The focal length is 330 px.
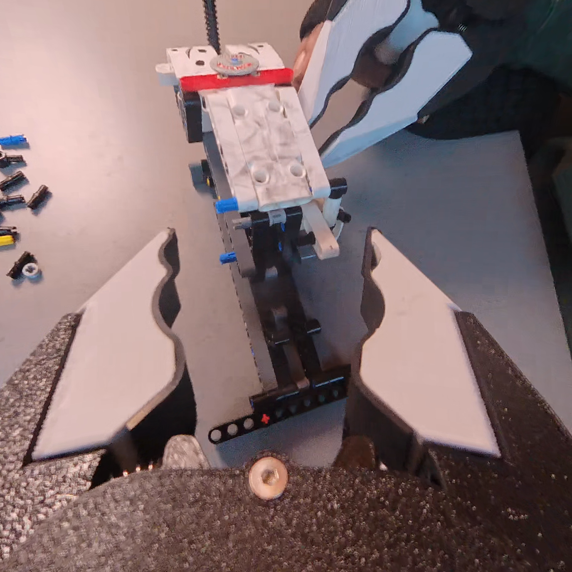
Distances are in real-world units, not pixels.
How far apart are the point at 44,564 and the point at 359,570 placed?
4.1 cm

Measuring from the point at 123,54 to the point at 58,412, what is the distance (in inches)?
11.39

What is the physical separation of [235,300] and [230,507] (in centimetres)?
15.1

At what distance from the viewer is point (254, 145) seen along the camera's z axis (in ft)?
0.45

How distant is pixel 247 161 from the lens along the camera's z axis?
5.28 inches

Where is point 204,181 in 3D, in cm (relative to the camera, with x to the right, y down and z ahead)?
(-5.5, -7.2, 22.0)

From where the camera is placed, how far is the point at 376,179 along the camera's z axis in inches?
9.80

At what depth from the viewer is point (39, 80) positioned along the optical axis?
8.95 inches

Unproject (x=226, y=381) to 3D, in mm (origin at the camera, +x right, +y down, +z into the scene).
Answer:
(-32, 50, 182)

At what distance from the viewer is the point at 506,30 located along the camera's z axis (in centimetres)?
16.4

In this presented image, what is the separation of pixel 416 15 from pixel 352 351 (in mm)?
189

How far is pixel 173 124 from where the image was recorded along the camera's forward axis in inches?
9.23

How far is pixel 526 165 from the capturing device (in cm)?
29.0

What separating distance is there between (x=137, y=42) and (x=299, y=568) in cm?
33.8

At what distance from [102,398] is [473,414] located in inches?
2.92

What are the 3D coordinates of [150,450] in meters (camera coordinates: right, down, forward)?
(-0.027, 0.032, 0.068)

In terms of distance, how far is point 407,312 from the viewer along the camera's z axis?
92 mm

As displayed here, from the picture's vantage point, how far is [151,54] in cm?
25.4
